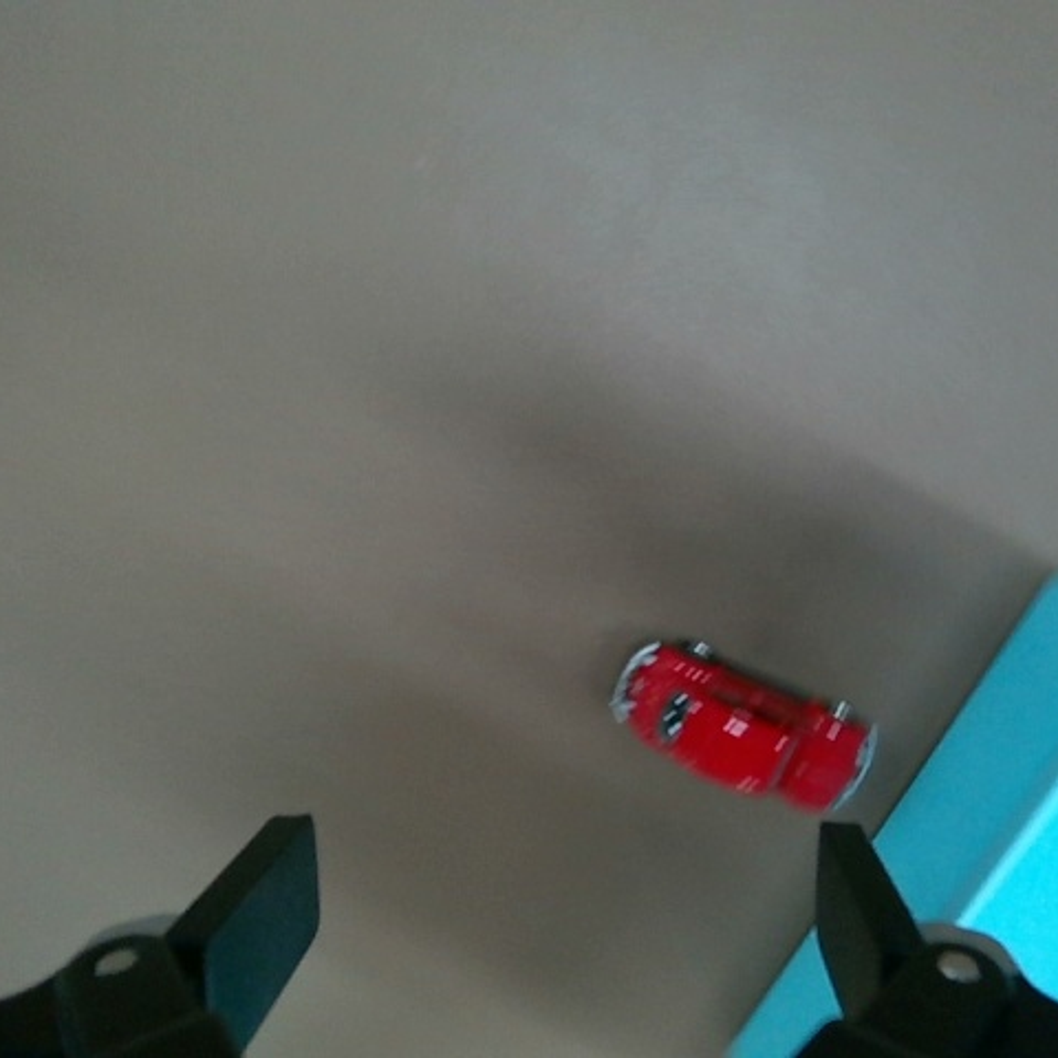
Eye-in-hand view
Query: Tell me the distance between the camera and the red beetle toy.
Result: 13.8 inches.
Query: Compute the real length of the red beetle toy.
Result: 4.5 inches.
Query: How wide should I open the fingers to get around the red beetle toy?
Result: 1.9 inches.
